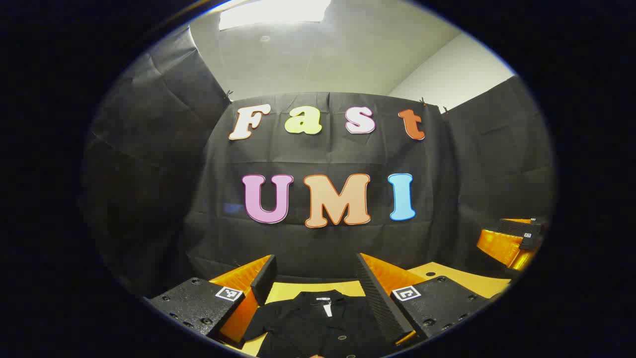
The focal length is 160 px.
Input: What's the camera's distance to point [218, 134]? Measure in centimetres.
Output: about 87.5 cm
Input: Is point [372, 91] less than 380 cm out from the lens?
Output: yes
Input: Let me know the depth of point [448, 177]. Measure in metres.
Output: about 0.677 m
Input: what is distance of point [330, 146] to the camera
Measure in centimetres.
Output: about 83.6 cm
